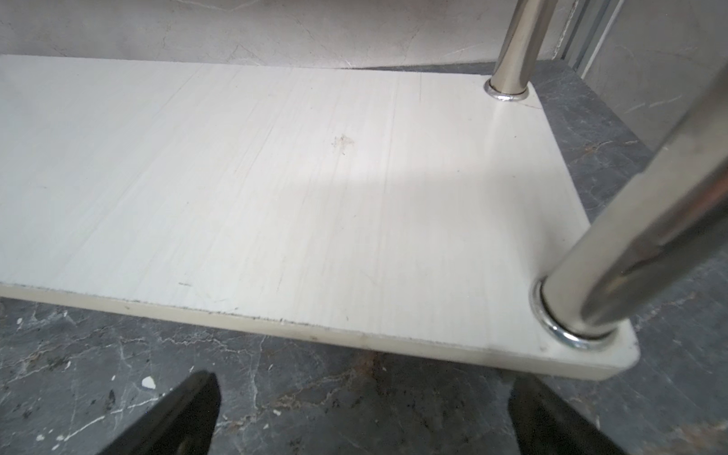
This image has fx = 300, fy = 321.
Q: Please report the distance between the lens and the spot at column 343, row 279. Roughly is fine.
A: about 133 millimetres
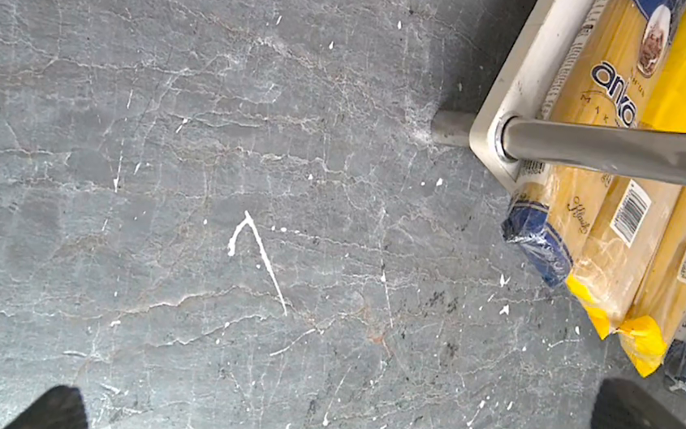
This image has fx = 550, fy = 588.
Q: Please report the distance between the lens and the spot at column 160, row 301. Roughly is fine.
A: about 311 millimetres
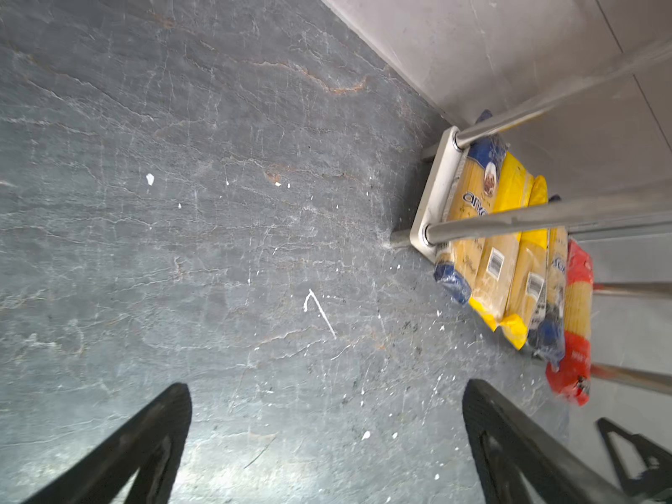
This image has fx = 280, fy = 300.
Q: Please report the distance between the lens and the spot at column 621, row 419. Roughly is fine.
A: about 681 millimetres
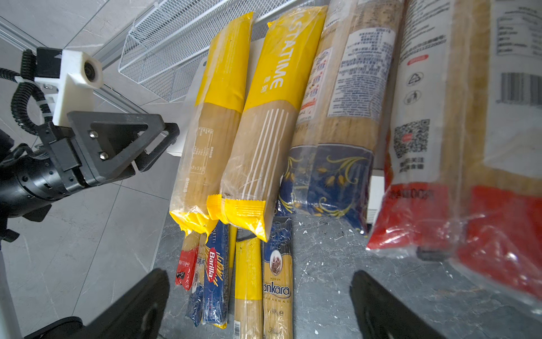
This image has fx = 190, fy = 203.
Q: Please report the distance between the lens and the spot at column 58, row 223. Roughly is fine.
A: about 591 millimetres
